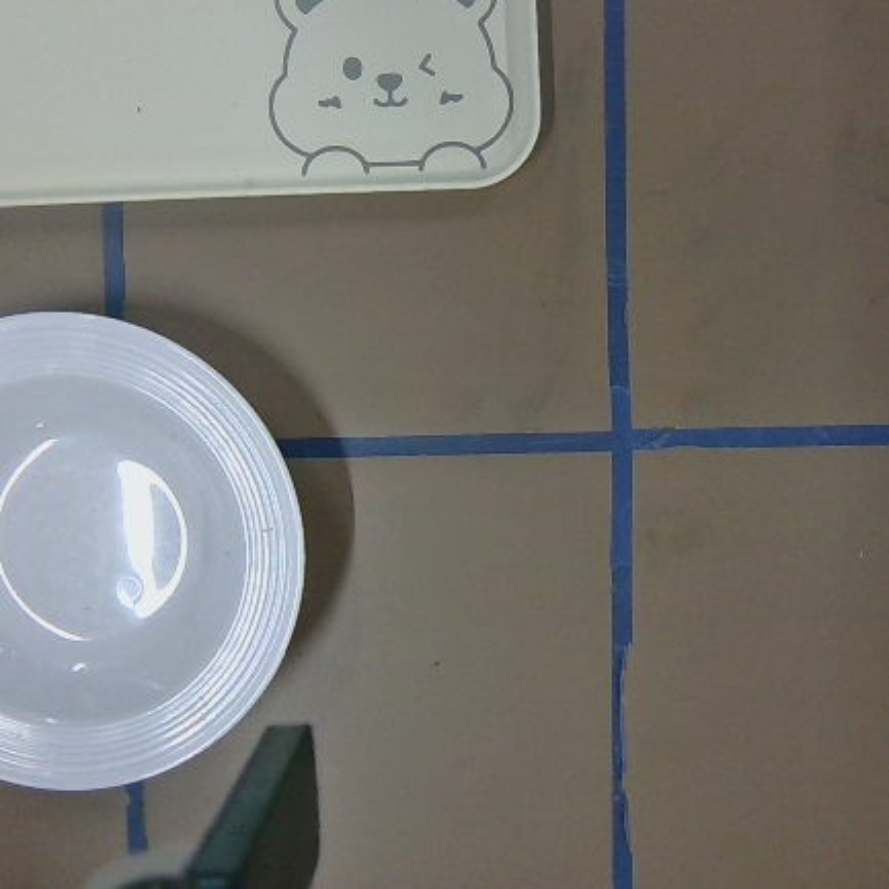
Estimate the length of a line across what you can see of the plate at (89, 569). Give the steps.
True span ≈ 22.4 cm
Edge pixels: (86, 315), (86, 787)
Span in the image = 787 − 315 = 472 px
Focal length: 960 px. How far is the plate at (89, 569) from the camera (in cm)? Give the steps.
Depth = focal length × true span ÷ span in the image = 960 × 22.4 ÷ 472 = 45.6 cm
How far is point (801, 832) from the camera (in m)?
0.487
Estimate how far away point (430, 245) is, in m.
0.465
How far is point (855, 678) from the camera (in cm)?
48.2
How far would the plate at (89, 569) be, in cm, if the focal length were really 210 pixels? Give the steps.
Depth = focal length × true span ÷ span in the image = 210 × 22.4 ÷ 472 = 10.0 cm
